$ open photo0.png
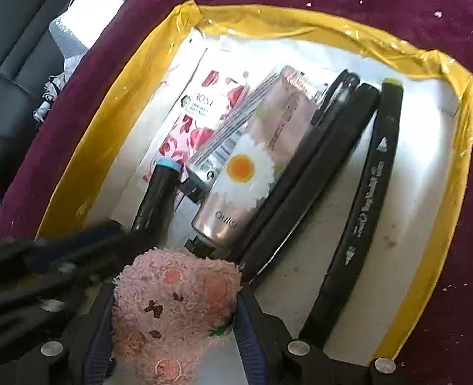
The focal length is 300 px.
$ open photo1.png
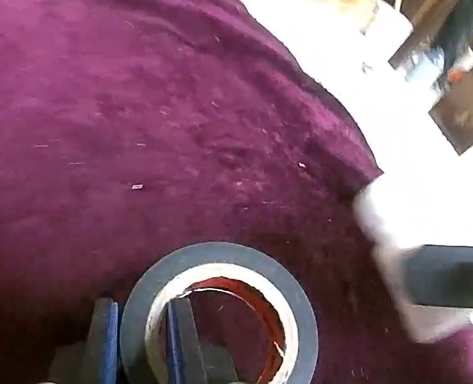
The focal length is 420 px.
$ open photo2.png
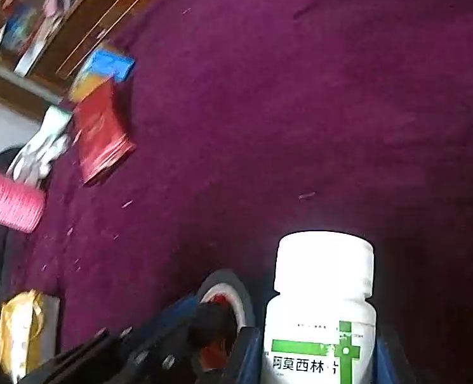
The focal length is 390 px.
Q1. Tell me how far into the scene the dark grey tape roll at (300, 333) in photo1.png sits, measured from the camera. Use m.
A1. 0.13

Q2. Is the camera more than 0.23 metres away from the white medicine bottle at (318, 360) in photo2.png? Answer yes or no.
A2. No.

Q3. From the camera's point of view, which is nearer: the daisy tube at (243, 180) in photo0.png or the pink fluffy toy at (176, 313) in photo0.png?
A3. pink fluffy toy

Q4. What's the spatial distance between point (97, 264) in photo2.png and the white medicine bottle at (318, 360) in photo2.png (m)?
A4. 0.37

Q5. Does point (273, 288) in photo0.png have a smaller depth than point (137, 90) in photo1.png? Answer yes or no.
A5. Yes.

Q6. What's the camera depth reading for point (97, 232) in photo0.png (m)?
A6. 0.16

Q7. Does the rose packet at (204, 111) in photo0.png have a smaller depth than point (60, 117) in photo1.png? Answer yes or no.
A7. Yes.

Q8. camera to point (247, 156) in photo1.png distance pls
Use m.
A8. 0.25

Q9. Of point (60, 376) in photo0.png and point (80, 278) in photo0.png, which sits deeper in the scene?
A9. point (80, 278) in photo0.png

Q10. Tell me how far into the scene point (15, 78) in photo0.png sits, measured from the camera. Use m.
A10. 0.74

